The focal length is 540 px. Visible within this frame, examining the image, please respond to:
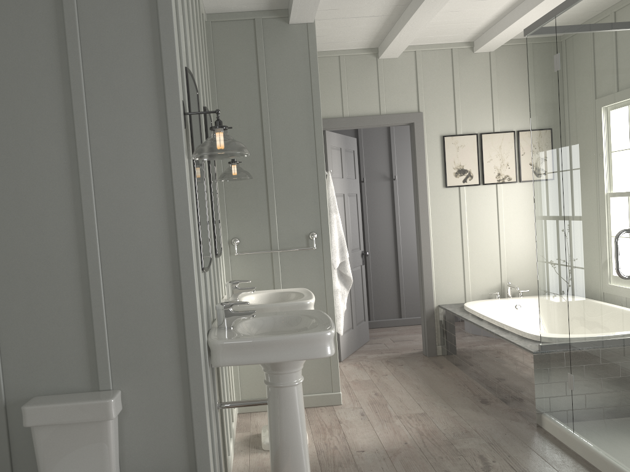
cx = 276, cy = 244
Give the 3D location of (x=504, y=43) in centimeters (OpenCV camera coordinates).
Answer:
(201, -178, 480)

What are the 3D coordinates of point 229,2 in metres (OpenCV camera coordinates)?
(-0.30, -1.57, 3.52)

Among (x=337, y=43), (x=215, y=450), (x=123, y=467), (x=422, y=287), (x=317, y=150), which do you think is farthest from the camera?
(x=422, y=287)

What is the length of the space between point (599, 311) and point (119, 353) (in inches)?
88.9

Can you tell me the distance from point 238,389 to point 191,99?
2247 mm

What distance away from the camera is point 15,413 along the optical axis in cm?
204

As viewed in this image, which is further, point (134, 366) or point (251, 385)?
point (251, 385)

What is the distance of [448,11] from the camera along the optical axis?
4003 mm

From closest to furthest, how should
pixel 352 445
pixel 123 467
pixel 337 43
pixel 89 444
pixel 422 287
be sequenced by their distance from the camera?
pixel 89 444
pixel 123 467
pixel 352 445
pixel 337 43
pixel 422 287

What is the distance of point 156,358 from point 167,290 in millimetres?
263

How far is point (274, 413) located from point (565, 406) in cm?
173

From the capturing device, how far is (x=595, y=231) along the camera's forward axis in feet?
8.67

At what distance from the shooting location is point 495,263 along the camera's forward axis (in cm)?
492

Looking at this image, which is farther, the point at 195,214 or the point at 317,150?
the point at 317,150

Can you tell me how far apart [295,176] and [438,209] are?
1715mm

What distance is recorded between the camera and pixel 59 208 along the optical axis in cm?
201

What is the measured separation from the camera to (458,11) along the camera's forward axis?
4.02 meters

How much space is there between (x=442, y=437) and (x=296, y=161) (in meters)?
2.00

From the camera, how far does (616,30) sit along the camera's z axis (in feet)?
7.82

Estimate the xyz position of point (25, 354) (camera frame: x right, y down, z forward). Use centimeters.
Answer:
(-94, 41, 203)

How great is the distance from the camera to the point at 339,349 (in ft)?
16.3

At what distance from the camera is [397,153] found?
6149 mm

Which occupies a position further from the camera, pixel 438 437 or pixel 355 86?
pixel 355 86
